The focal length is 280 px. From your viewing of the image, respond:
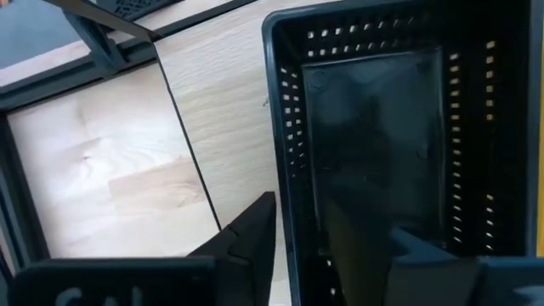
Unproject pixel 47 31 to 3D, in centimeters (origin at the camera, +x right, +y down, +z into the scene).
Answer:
(-21.7, -11.9, 26.0)

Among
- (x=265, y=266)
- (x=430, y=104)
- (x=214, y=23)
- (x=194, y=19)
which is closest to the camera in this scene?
(x=265, y=266)

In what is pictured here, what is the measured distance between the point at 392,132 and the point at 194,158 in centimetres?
13.6

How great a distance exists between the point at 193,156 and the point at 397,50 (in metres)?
0.15

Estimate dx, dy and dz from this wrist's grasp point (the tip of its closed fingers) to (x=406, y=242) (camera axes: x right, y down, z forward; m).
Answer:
(0.021, 0.002, -0.045)

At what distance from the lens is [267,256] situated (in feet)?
0.25

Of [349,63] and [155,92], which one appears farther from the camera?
[155,92]

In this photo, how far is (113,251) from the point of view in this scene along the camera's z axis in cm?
28.0

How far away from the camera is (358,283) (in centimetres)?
7.4

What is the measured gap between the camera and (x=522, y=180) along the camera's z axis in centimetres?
11.5

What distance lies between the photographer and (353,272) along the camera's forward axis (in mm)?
78

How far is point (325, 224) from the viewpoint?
17.5 cm

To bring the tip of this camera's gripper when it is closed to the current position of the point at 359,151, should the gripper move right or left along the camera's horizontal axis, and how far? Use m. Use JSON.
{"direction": "right", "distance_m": 0.041}

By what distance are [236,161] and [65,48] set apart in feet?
0.67

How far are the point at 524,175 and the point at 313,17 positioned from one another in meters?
0.11

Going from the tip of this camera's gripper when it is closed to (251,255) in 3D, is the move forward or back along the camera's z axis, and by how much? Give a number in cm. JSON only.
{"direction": "back", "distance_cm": 5.0}

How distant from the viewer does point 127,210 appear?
0.900ft

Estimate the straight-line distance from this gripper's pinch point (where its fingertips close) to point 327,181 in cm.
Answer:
6.8

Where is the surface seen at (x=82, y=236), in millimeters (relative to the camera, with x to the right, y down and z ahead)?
(-200, 85, 284)

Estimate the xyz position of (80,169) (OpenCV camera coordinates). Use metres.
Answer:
(-0.198, 0.014, 0.278)

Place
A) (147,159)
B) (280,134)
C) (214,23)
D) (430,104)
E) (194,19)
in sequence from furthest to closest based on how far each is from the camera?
(147,159), (194,19), (214,23), (430,104), (280,134)

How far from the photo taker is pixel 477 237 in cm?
14.3

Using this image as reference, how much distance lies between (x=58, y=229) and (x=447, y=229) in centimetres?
35.7

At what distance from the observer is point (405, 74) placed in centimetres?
15.9

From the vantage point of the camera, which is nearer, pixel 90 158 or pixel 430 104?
pixel 430 104

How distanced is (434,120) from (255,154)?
0.12m

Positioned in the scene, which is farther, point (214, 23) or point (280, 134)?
point (214, 23)
